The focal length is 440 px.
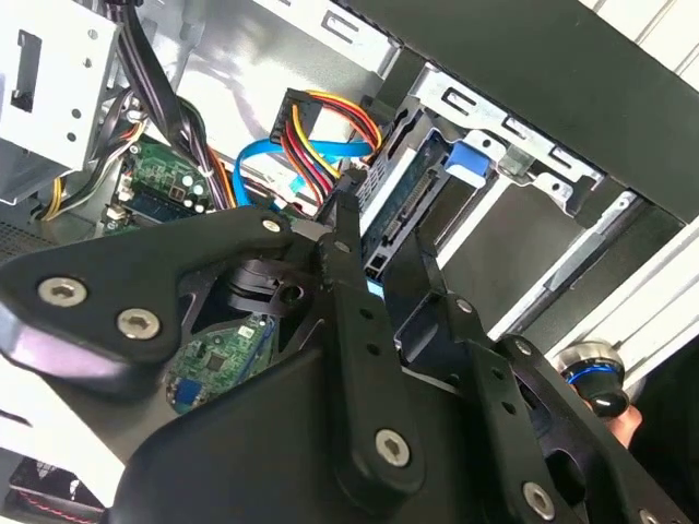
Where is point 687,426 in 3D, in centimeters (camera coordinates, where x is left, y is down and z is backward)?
(-46.7, 22.9, -58.9)

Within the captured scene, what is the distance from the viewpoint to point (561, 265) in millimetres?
187

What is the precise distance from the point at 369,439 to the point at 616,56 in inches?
5.72

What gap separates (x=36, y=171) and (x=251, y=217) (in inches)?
6.64

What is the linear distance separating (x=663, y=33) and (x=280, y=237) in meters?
0.336

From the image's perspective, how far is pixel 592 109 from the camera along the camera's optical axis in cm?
14.7

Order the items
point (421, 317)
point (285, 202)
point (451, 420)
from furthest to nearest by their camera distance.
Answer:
point (285, 202) → point (421, 317) → point (451, 420)

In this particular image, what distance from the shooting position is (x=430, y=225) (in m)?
0.195

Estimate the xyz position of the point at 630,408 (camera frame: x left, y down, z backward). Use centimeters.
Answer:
(-28.2, 14.8, -42.6)

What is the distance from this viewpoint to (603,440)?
0.304 ft

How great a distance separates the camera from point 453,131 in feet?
0.564

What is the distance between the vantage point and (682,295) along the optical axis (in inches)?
15.94

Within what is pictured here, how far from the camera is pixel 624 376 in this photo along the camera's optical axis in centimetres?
43.1

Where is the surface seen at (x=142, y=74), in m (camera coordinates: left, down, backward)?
(0.090, -0.082, -0.189)

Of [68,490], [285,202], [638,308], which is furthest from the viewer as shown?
[638,308]

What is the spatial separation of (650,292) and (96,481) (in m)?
0.469

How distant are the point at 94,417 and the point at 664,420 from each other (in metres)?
0.784

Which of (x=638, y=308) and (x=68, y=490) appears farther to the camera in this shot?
(x=638, y=308)

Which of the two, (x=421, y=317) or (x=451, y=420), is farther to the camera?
(x=421, y=317)

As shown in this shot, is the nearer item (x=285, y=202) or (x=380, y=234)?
(x=380, y=234)

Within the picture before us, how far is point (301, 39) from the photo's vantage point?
0.294 metres

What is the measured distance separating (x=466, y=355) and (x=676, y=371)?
707mm

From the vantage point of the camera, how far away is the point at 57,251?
7.0 cm
